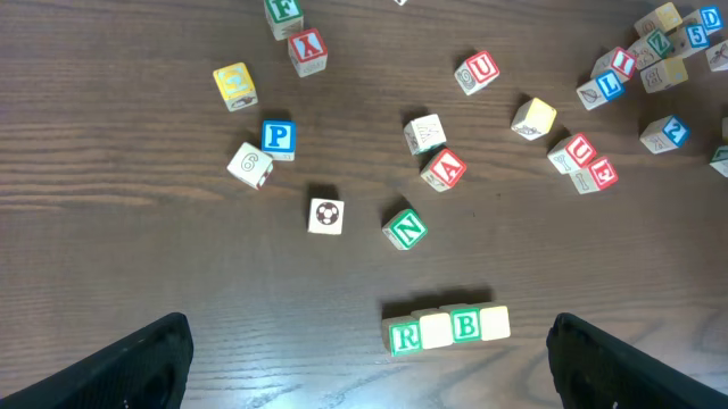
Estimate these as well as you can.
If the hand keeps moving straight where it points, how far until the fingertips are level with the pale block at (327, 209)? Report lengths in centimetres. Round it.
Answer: 23
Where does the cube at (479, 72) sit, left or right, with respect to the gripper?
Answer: right
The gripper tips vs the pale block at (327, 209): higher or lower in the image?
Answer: Lower
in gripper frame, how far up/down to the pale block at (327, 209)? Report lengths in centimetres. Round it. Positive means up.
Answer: -8
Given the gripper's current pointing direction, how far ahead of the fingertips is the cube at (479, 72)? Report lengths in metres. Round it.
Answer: 0.34
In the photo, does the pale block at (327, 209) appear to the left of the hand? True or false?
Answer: True
